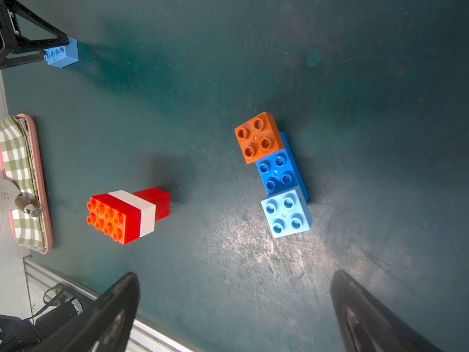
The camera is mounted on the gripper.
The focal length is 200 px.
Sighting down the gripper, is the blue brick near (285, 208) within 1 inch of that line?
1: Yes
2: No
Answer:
2
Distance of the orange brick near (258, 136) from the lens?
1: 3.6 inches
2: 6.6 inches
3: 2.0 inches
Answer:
2
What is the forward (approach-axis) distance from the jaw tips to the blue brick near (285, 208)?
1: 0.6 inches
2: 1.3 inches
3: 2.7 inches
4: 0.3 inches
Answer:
3
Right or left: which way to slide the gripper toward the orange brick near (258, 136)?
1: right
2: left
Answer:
1
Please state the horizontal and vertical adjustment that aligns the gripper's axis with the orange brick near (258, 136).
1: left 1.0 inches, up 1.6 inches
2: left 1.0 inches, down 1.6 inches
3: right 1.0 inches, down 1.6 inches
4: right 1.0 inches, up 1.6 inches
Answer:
4
